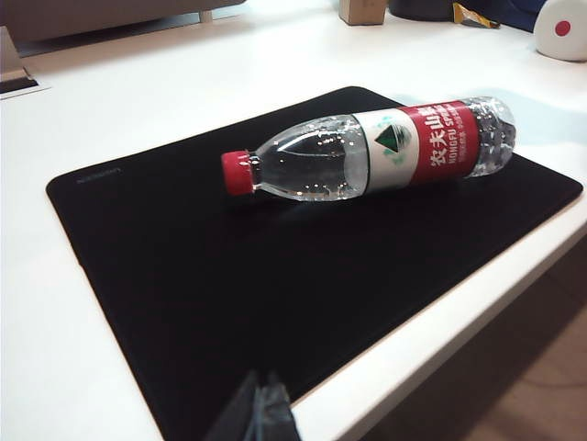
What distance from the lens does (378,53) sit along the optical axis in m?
0.61

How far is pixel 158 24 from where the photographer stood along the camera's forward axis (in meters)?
0.73

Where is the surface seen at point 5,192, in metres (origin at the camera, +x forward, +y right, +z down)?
(0.344, -0.244, -0.024)

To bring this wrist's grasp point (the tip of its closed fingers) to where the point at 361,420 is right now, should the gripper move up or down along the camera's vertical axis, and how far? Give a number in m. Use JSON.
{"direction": "down", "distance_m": 0.057}

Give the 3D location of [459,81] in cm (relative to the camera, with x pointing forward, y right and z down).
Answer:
(52.6, 19.8, -17.6)

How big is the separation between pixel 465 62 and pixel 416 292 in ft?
1.48

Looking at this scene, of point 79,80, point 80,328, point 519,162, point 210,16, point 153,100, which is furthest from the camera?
point 210,16

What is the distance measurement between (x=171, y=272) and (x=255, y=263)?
0.05m

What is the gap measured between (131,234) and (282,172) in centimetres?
11.6

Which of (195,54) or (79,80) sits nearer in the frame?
(79,80)

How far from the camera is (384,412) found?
0.21 m

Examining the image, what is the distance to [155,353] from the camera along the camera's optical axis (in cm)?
22.3

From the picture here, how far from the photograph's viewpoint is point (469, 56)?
23.58 inches

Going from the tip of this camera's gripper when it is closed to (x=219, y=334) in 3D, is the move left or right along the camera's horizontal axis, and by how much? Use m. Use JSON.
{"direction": "left", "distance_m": 0.036}

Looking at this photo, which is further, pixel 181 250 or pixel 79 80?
pixel 79 80

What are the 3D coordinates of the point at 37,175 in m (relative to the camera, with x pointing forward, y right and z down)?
(0.363, -0.229, -0.040)

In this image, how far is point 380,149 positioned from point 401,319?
11.6 cm

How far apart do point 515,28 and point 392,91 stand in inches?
14.55

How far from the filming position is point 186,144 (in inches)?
15.61

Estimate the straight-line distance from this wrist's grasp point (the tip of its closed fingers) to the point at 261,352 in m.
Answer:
0.13

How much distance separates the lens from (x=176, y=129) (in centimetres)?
42.9

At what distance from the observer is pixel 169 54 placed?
0.61 metres

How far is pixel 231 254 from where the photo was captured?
27.9cm

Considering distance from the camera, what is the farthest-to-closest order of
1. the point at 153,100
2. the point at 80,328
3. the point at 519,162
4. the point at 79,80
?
the point at 79,80, the point at 153,100, the point at 519,162, the point at 80,328

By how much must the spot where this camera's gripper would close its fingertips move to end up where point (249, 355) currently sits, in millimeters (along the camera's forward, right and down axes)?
(126, -18, 33)

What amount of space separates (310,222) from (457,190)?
123 millimetres
